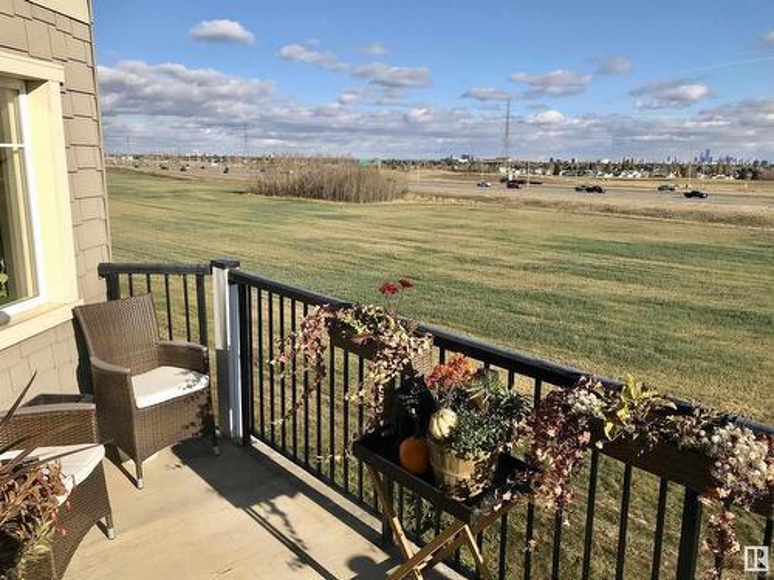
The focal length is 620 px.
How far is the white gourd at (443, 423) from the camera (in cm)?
177.4
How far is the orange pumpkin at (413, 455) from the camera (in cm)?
192.9
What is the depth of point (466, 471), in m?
1.776
